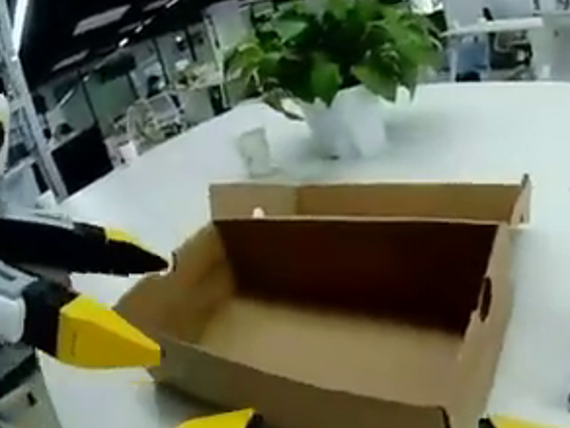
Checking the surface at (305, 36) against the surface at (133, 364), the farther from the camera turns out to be the surface at (305, 36).
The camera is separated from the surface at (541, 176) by 465 mm.
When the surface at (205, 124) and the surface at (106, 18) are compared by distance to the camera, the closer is the surface at (205, 124).
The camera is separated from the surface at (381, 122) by 761 mm.
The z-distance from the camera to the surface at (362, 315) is 352 mm.
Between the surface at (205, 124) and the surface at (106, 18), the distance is 4537 mm.
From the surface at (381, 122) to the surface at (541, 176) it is 356 mm.
